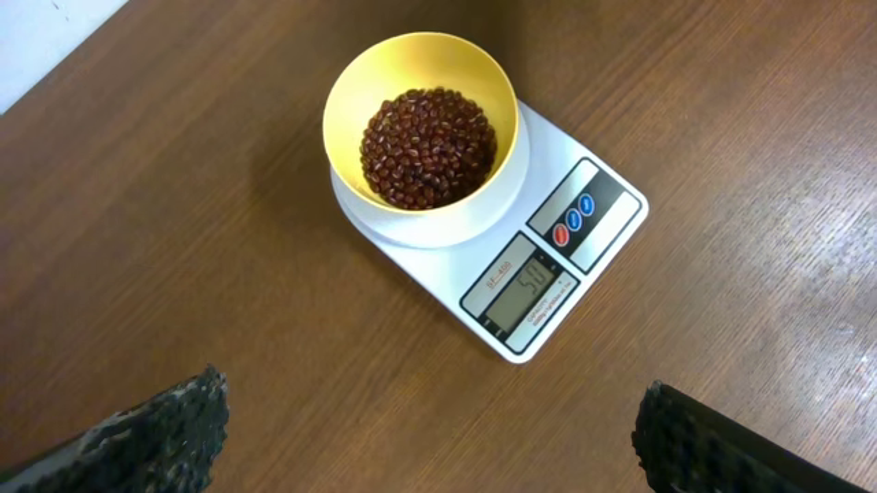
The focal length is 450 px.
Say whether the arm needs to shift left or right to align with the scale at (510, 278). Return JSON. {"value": "right"}
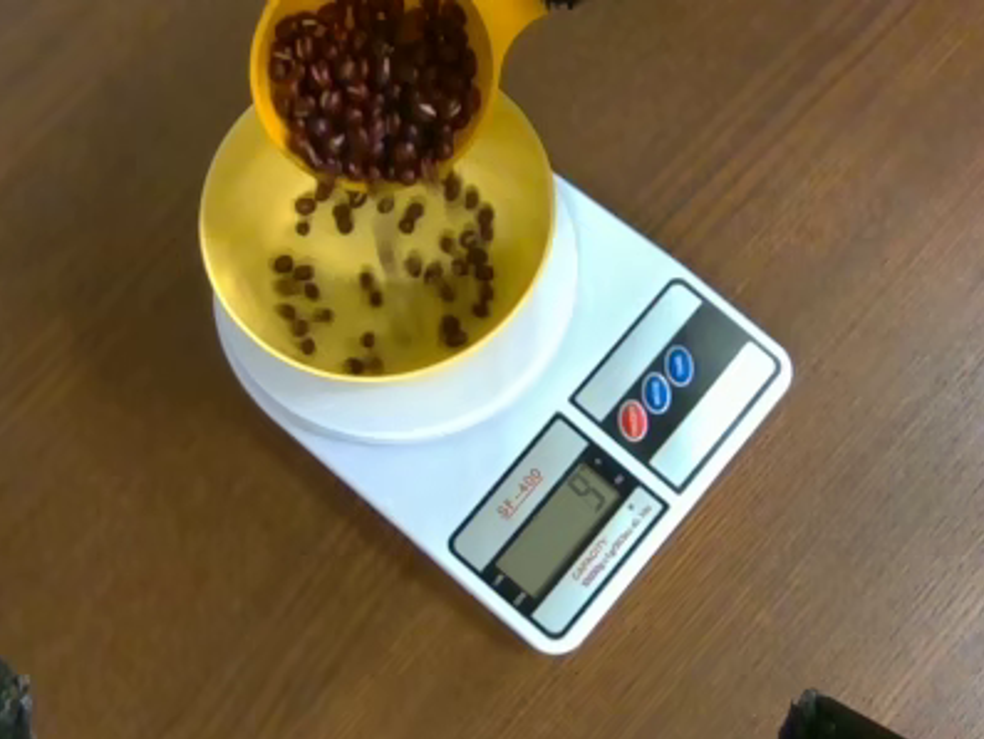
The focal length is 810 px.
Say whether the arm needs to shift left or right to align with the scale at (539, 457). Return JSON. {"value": "right"}
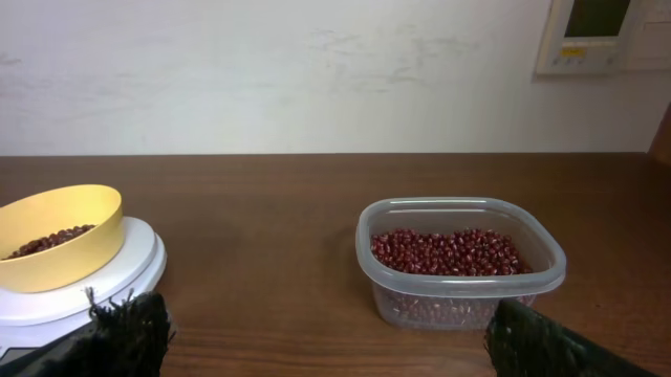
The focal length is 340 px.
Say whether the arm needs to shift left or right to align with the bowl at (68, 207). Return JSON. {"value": "left"}
